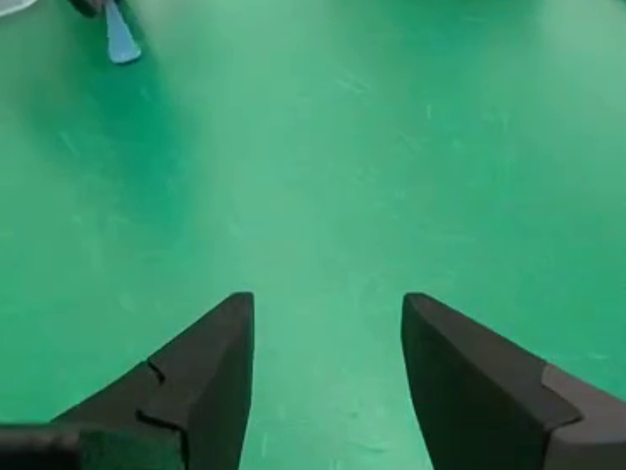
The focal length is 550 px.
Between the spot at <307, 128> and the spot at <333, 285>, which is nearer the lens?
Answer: Should be the spot at <333, 285>.
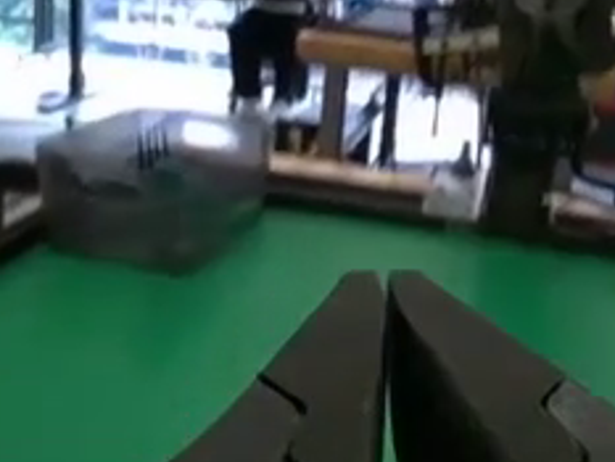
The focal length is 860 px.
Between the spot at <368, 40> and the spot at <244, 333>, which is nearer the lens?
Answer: Should be the spot at <244, 333>.
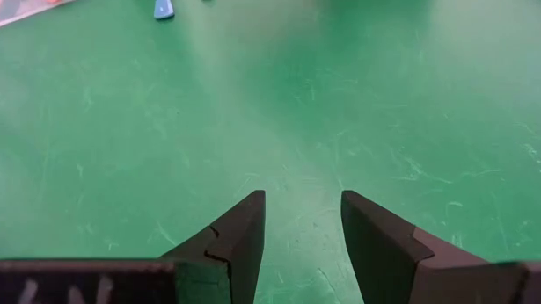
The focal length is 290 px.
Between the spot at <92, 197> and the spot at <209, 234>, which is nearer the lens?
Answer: Should be the spot at <209, 234>.
